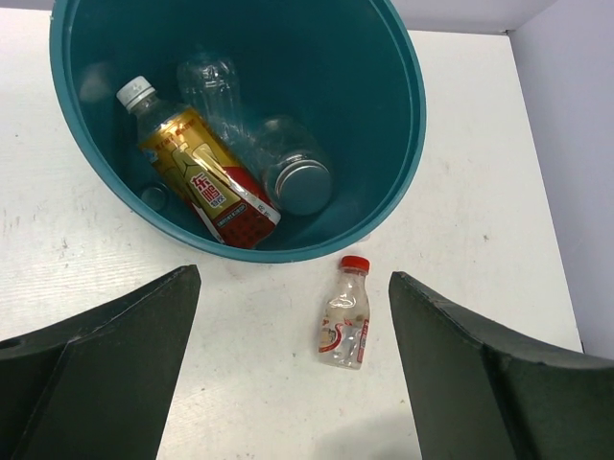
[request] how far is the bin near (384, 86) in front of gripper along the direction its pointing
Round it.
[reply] Roughly 21 cm.
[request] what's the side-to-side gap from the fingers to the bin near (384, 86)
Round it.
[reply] 7 cm to the right.
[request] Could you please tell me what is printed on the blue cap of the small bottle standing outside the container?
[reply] Its cap is red, not blue, and no print is visible.
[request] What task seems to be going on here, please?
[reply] Seemingly collecting bottles into a bin
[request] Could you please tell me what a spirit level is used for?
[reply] A spirit level is used to check whether a surface is perfectly horizontal or vertical.
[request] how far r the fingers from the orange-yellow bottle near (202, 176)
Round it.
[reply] Roughly 22 cm.
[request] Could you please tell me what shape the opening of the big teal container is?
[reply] Round, like an oval from this angle
